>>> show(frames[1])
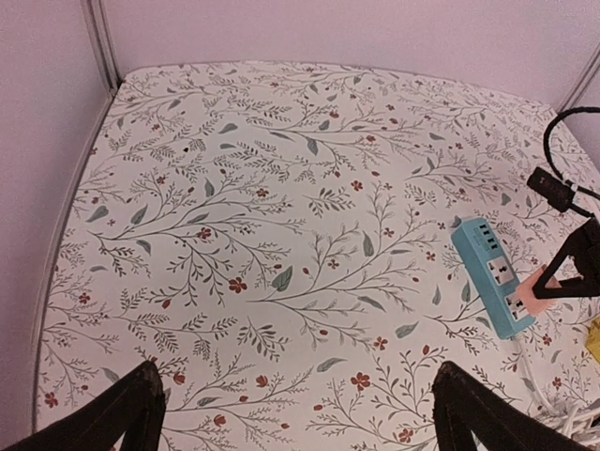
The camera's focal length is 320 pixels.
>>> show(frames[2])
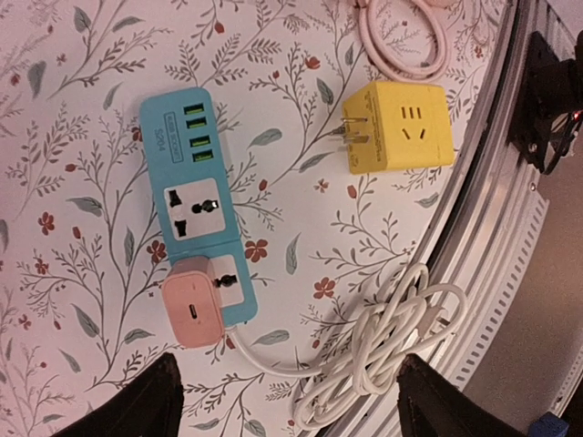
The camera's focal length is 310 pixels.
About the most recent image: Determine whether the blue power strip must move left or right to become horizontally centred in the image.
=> right
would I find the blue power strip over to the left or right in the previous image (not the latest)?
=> right
